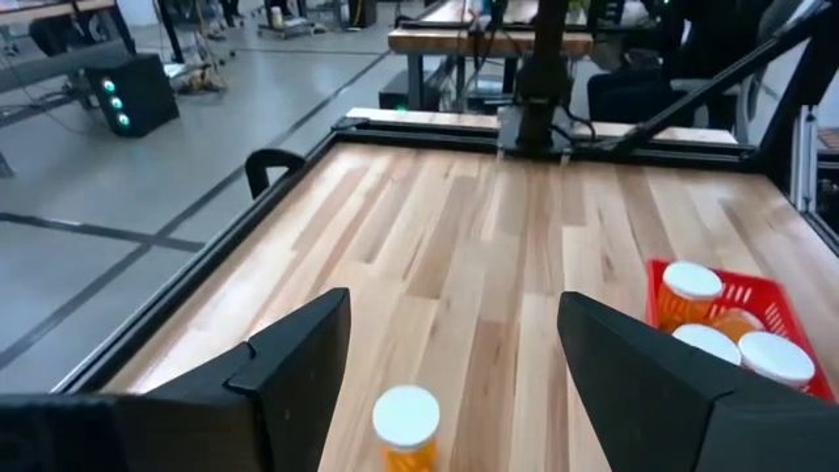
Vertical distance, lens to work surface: 12.8 inches
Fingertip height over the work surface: 9.6 inches
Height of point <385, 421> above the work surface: 2.6 inches
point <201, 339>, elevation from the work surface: 0.0 inches
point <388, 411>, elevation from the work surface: 2.6 inches
